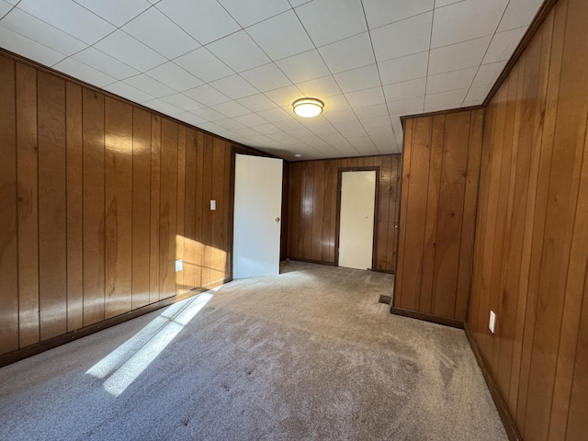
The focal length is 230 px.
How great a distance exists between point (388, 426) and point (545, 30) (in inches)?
85.5

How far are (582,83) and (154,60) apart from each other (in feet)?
7.43

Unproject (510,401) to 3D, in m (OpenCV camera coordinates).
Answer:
(1.17, 0.97, 1.25)

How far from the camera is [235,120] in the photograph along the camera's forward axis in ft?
8.93

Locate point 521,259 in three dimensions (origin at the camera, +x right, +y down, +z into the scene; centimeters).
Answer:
(121, 21, 124)

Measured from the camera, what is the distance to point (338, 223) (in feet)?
15.4

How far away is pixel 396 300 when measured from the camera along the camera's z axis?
2.60 m

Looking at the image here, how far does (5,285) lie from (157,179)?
1.39 m

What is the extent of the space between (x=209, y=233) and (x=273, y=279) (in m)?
1.26

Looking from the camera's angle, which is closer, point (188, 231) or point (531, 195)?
point (531, 195)

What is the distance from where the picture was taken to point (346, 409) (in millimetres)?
1344

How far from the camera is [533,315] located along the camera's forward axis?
3.54 ft

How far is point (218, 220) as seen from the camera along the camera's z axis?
344 centimetres

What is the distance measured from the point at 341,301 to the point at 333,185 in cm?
250

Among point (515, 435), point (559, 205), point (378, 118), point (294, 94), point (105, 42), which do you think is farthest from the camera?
point (378, 118)

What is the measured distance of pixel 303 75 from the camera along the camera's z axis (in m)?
1.77

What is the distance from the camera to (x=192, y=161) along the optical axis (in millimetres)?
2973

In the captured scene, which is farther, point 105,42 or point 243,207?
point 243,207

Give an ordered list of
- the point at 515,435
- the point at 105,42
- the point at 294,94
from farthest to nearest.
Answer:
the point at 294,94, the point at 105,42, the point at 515,435

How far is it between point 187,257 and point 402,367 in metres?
2.58

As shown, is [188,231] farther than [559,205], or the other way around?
[188,231]

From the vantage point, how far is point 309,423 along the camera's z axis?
1251 millimetres

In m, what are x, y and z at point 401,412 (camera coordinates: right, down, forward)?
(0.61, 1.10, 1.33)
